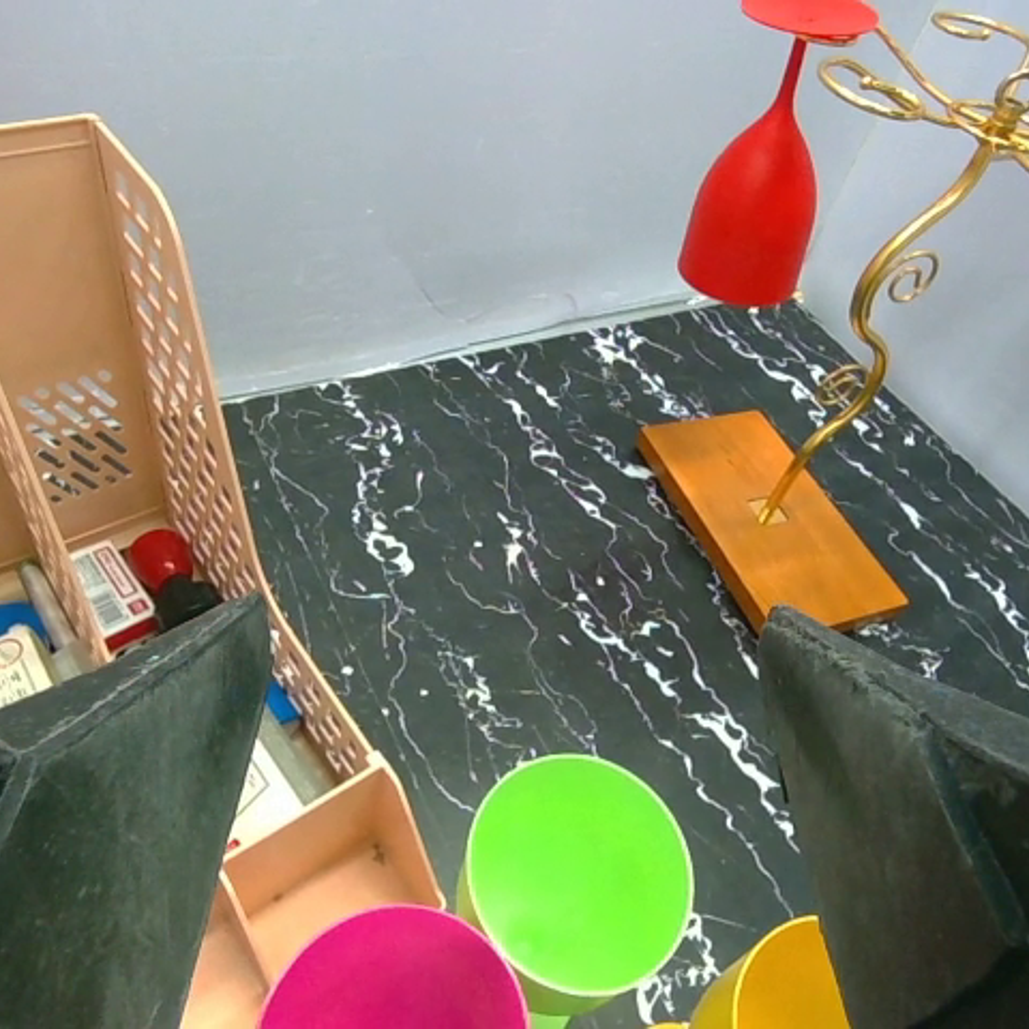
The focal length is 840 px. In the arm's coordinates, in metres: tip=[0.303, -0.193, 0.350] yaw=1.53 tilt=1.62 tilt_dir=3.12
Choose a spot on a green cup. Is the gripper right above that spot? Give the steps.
Green cup: at (575, 877)
Where the gripper would land: (405, 945)
Offset right in the image ≈ 0.067 m
Offset up in the image ≈ 0.037 m
Image right, in the arm's axes = (cos(yaw), sin(yaw)) = (cos(1.53), sin(1.53)) = (0.041, 0.999)
Image up, in the arm's axes = (-sin(yaw), cos(yaw)) = (-0.999, 0.041)
Move = offset right * image right + offset up * image up = 0.067 * (0.041, 0.999) + 0.037 * (-0.999, 0.041) = (-0.034, 0.068) m
Target = tip + move = (0.303, -0.193) + (-0.034, 0.068) = (0.269, -0.125) m
Distance to move = sqrt((-0.034)^2 + 0.068^2) = 0.076 m
Lined up (within 0.02 m)? 0.076 >= 0.02, so no
